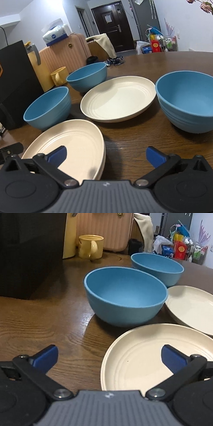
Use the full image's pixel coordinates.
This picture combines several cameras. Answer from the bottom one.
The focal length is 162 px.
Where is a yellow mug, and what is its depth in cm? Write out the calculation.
Pixel: (90, 246)
Endpoints: (78, 246), (103, 247)
Size in the image = sqrt((103 - 78)^2 + (247 - 246)^2) = 25 px
True size ≈ 9.3 cm
Distance from the camera = focal length * true size / size in the image = 162 * 9.3 / 25 = 60.3 cm
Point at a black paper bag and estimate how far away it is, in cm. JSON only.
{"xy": [22, 226], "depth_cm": 25.8}
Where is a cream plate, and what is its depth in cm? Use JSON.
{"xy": [145, 357], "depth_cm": 23.7}
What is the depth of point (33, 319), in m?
0.291
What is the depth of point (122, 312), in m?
0.236
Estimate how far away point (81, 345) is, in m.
0.254
